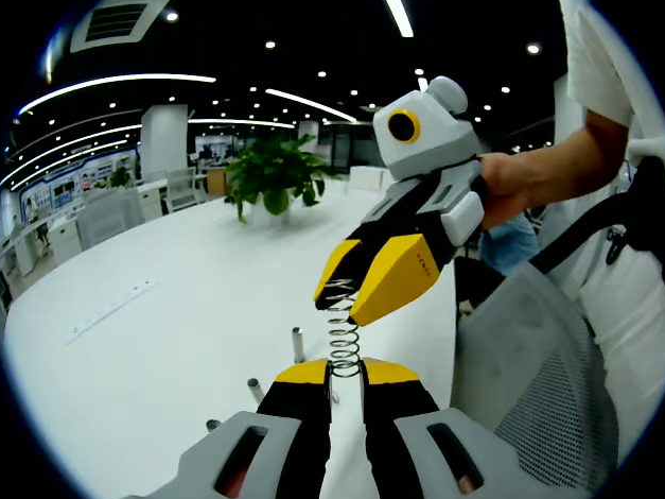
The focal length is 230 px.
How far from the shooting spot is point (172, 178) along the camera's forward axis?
7.194 ft

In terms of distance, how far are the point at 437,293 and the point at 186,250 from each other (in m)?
0.65

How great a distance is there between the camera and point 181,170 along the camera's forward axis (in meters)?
2.27

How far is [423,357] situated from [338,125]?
628.5 cm

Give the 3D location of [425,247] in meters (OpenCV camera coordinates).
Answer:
(0.045, -0.001, 0.101)

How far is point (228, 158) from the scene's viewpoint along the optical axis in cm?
554.6

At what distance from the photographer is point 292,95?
440.9 centimetres

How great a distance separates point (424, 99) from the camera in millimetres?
126

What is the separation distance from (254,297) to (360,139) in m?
6.01

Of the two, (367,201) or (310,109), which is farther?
(310,109)

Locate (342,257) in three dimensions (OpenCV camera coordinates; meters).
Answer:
(0.006, 0.005, 0.130)

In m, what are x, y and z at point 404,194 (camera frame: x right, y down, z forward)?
(0.054, -0.041, 0.160)

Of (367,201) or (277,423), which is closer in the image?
(277,423)

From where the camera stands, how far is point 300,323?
1.100 feet

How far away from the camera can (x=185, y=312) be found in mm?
323

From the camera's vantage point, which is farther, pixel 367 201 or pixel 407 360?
pixel 367 201

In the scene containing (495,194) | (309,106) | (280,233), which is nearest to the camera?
(495,194)

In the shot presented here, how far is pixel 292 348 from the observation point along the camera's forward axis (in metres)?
0.29

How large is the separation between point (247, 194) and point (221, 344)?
482 millimetres

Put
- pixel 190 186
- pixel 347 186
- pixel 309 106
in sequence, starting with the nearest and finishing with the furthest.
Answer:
pixel 347 186
pixel 190 186
pixel 309 106

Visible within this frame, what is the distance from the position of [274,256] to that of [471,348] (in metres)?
0.46

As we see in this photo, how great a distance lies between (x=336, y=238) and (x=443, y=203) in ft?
1.79

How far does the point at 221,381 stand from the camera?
8.65 inches
